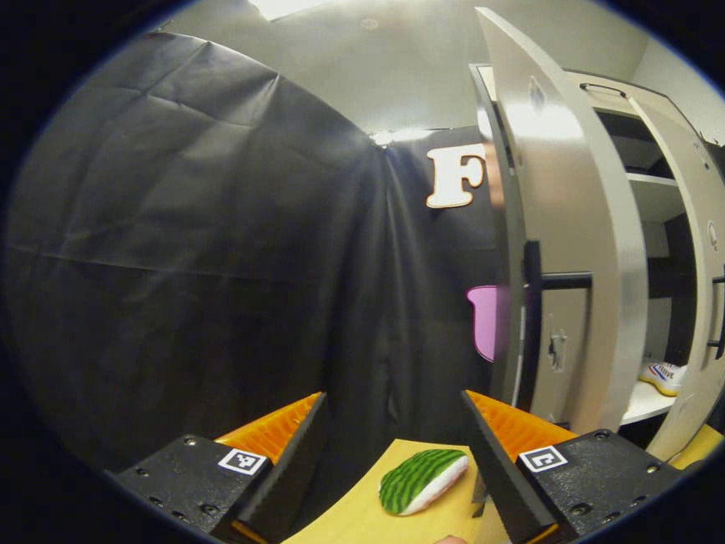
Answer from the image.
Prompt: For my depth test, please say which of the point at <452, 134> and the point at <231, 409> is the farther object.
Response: The point at <452, 134>.

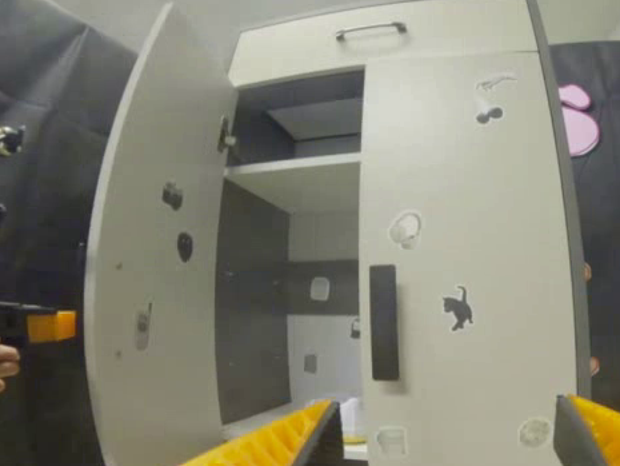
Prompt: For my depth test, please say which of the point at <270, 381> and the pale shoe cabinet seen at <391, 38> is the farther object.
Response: The point at <270, 381>.

